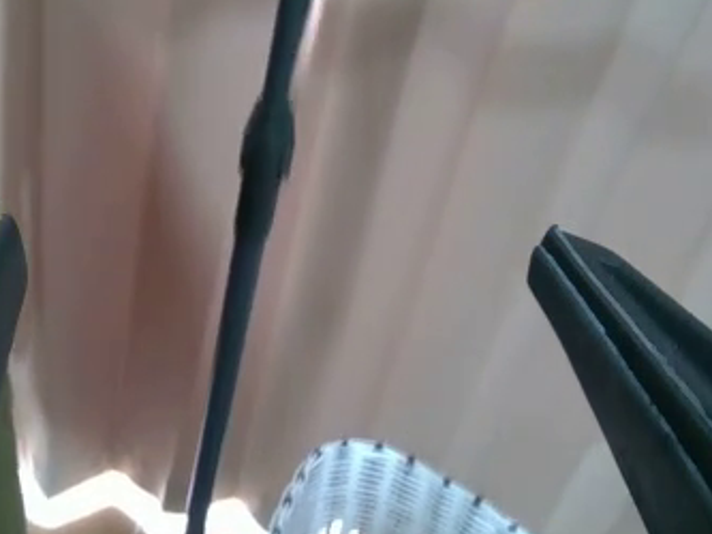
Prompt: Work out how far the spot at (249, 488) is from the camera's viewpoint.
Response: 110.3 cm.

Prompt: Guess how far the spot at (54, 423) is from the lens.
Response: 95.9 cm.

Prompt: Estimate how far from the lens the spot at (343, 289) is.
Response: 89.2 cm.

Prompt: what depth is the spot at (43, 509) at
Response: 98.4 cm.

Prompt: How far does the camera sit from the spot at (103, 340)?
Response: 90.2 cm.

